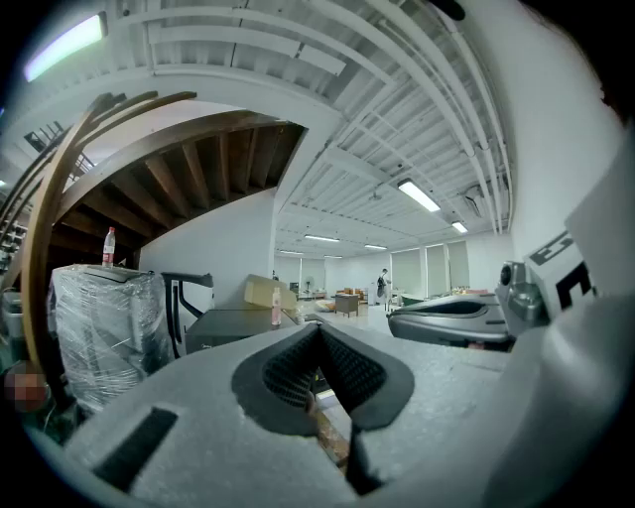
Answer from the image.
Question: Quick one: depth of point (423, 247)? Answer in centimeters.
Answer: 487.5 cm.

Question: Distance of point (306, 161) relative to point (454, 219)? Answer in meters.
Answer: They're about 4.034 m apart.

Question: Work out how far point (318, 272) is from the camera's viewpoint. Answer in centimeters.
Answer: Roughly 591.5 cm.

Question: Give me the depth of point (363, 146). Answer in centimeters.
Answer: I'd say 152.2 cm.

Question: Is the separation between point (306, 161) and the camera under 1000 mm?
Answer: No

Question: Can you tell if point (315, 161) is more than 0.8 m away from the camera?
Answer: Yes

